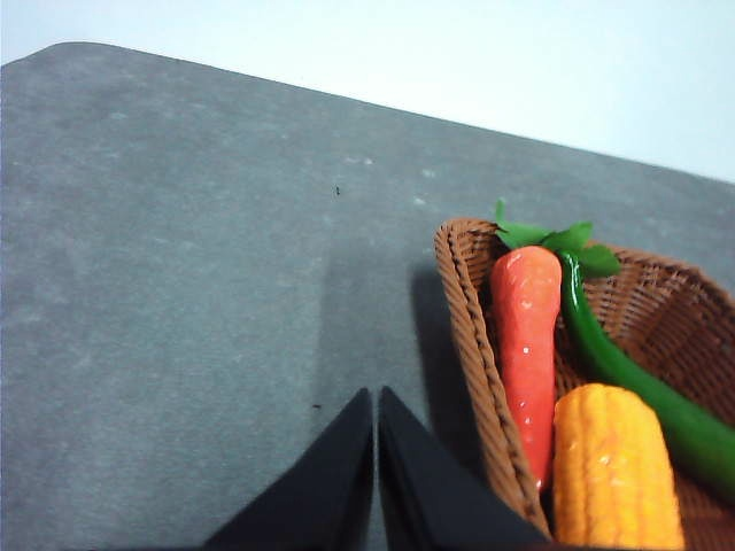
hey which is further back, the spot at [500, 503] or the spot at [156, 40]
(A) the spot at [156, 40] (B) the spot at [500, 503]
A
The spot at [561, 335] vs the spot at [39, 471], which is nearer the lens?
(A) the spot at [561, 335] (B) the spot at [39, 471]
B
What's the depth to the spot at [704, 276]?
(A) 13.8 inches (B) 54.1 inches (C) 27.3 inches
A
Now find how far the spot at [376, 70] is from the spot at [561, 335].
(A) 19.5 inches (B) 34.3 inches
A
